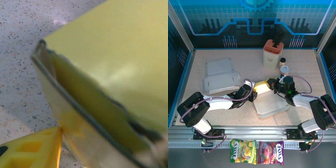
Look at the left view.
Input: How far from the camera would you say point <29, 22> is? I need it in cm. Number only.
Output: 17.9
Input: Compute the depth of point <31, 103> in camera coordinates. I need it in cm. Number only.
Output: 14.2
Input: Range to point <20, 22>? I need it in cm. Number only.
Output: 17.6
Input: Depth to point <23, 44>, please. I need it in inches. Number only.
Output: 6.5
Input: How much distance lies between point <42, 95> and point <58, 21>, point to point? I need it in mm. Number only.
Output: 112
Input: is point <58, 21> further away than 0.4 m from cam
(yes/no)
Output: No.
